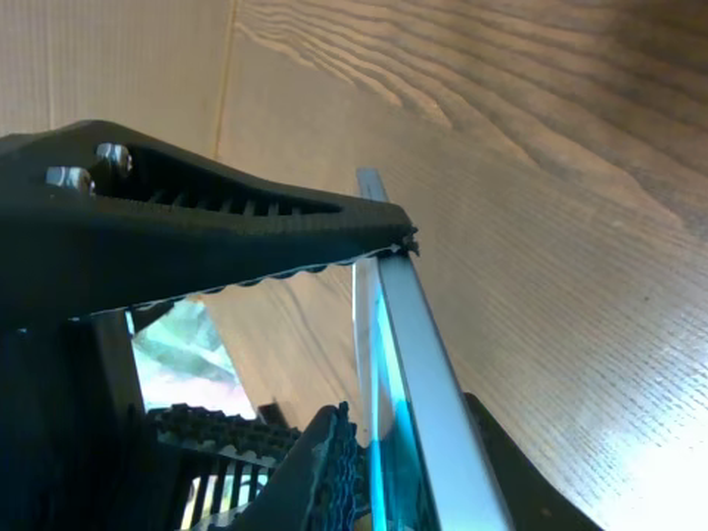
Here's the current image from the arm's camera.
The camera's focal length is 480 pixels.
Input: Tell me the distance between the camera and point (x=18, y=431).
Output: Looks like 9 cm.
Input: From this vantage point, how far off is point (x=307, y=210)?
Output: Around 10 cm.
Input: From the camera's viewpoint, is point (x=683, y=216) closer in than point (x=325, y=320)?
Output: Yes
Input: From the camera, how far is point (x=59, y=132)?
Output: I'd estimate 10 cm.
